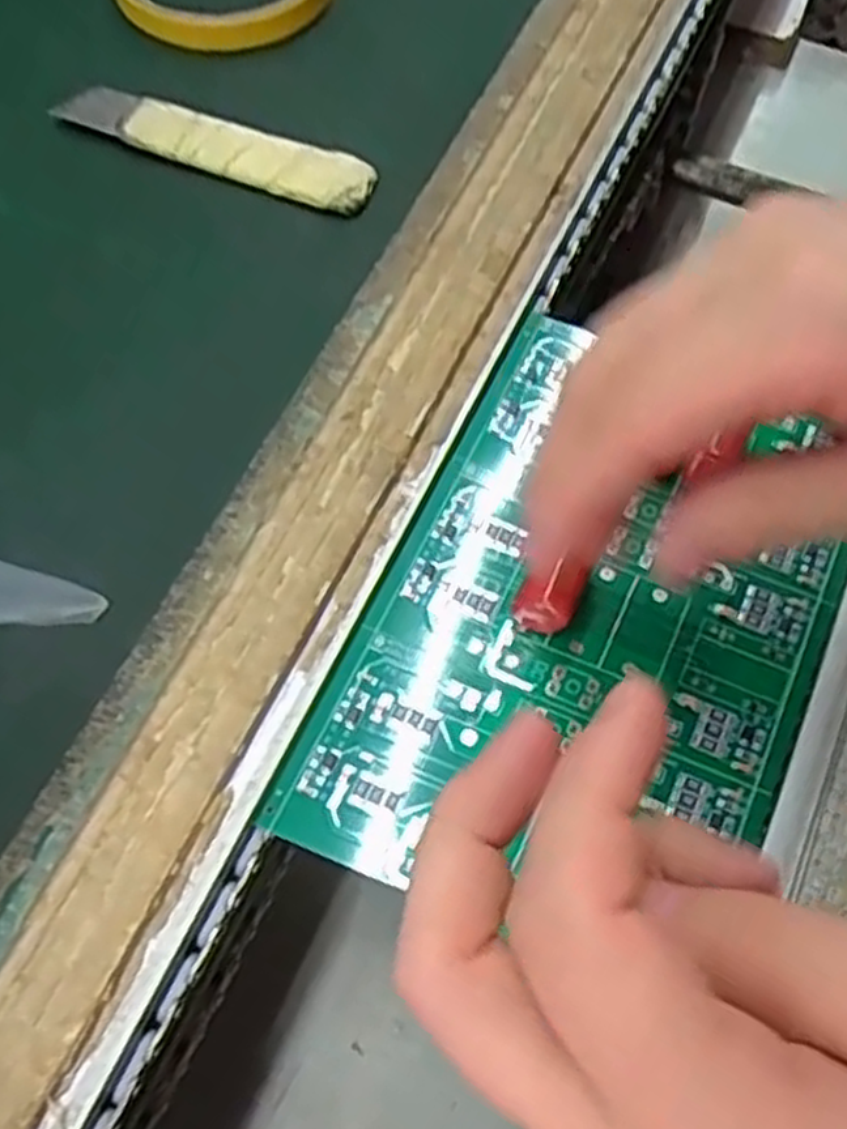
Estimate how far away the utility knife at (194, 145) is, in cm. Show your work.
Edges: (56, 105), (371, 196)
Actual size across the line of sight ≈ 11.0 cm
Size in the image = sqrt((371 - 56)^2 + (196 - 105)^2) = 328 px
Focal length ≈ 990 px
Depth = focal length * actual size / size in the image = 990 * 11.0 / 328 = 33.2 cm
